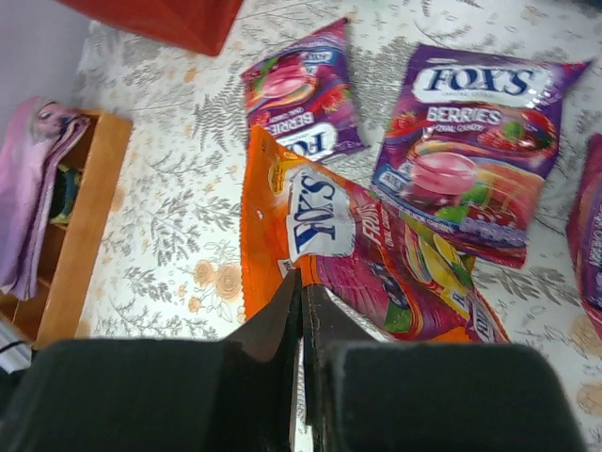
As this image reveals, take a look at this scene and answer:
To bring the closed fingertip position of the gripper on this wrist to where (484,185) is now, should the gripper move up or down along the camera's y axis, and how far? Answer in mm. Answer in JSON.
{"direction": "up", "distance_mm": 50}

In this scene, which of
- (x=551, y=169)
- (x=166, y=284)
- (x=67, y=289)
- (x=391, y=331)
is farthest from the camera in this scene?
(x=67, y=289)

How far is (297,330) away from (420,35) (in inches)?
12.99

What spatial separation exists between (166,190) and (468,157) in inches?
14.68

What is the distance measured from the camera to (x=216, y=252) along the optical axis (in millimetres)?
417

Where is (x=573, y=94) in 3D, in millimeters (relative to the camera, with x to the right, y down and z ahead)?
(191, -96, 258)

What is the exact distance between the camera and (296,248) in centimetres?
16.2

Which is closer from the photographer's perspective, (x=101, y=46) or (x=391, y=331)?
(x=391, y=331)

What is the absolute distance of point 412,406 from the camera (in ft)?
0.10

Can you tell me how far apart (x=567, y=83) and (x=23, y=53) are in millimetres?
808

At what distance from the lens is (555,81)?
237mm

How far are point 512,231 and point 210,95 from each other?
1.256ft

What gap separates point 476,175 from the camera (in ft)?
0.85

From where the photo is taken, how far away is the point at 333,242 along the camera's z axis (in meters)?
0.17

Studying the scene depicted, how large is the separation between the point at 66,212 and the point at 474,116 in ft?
1.70

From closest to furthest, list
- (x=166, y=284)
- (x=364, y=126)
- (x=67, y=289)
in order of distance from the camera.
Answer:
(x=364, y=126) → (x=166, y=284) → (x=67, y=289)

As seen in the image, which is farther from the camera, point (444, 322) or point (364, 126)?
point (364, 126)

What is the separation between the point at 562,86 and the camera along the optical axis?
0.775ft

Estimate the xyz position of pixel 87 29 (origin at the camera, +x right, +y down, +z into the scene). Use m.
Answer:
(-0.407, -0.378, 0.685)

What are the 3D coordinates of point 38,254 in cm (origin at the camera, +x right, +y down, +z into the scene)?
(-38.1, 3.5, 52.1)

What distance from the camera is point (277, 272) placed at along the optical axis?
0.510ft

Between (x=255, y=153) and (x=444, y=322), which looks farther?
(x=255, y=153)

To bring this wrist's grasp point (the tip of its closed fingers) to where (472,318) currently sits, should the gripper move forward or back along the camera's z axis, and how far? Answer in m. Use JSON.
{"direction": "forward", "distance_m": 0.042}

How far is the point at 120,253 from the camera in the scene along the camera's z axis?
1.688ft

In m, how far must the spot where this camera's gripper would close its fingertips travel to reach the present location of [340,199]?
0.06

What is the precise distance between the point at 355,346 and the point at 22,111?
0.71 m

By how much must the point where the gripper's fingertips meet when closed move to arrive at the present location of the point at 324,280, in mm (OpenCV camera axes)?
(9, 2, 1)
